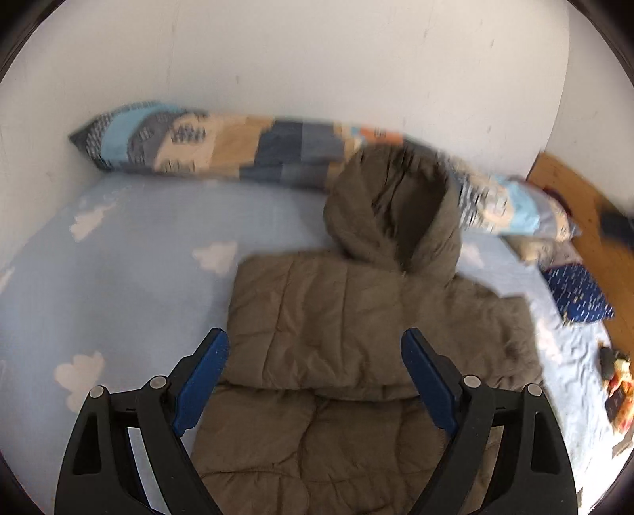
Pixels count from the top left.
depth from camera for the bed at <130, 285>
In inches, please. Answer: 11.7 in
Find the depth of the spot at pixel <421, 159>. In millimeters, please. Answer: 445 mm
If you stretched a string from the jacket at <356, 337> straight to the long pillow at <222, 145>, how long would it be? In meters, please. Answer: 0.557 m
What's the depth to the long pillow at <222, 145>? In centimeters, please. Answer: 53.5 cm
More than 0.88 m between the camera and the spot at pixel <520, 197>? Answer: no
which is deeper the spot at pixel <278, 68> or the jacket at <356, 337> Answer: the spot at pixel <278, 68>
